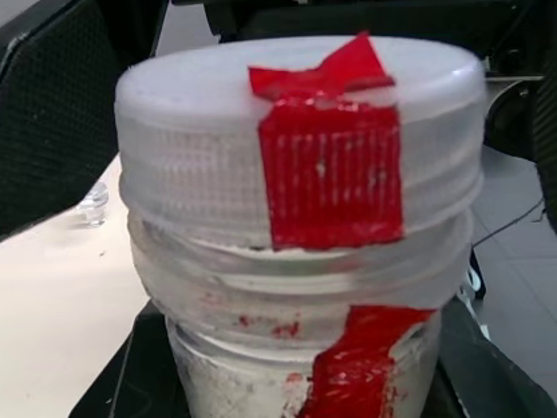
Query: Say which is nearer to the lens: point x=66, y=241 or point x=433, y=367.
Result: Point x=433, y=367 is nearer the lens.
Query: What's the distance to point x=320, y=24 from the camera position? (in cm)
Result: 10.3 cm from the camera.
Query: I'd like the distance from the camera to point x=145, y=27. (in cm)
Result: The depth is 9.5 cm.
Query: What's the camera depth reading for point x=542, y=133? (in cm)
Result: It's about 8.4 cm away.
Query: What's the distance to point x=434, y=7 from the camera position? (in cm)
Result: I'd say 10.1 cm.
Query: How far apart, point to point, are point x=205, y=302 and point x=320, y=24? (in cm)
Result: It's about 6.7 cm.
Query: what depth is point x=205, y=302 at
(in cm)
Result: Maybe 5.5 cm.
